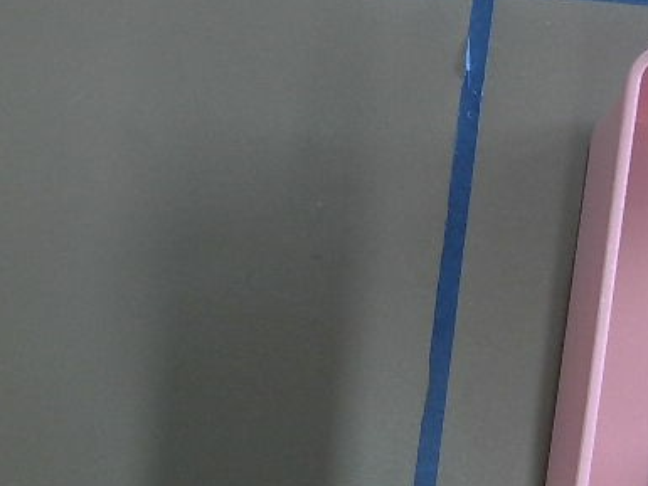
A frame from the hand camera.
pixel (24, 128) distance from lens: 38cm
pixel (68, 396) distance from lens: 38cm
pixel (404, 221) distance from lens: 36cm
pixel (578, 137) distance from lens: 35cm
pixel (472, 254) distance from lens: 36cm
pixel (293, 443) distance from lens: 37cm
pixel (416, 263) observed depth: 36cm
